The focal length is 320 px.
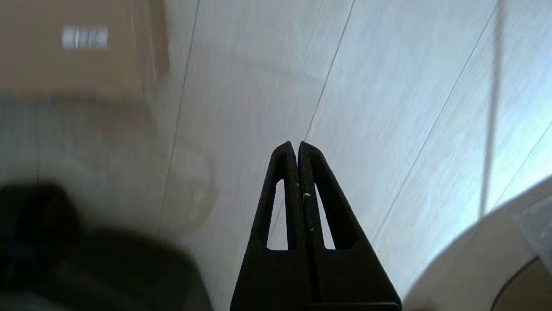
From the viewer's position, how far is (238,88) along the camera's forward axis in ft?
1.546

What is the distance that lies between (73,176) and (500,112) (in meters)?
0.703

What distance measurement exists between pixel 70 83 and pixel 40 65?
29mm

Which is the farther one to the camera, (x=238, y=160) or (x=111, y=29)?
(x=238, y=160)

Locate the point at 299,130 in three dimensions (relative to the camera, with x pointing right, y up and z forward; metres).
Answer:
(0.038, 0.039, 0.506)

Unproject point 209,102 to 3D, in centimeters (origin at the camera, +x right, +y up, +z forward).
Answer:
(-10.0, 7.9, 47.7)

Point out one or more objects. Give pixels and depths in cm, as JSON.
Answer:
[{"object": "shoebox", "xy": [47, 35], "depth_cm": 28.5}]

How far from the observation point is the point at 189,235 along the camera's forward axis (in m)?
0.578

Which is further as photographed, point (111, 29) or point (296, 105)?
point (296, 105)

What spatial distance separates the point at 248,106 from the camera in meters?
0.484

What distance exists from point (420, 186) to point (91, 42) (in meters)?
0.534

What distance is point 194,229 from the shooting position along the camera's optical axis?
573mm

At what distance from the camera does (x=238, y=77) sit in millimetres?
464

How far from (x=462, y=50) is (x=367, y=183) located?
9.69 inches

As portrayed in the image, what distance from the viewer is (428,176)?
55.8cm

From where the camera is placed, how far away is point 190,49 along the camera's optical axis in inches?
17.48

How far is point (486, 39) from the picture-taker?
0.463 meters
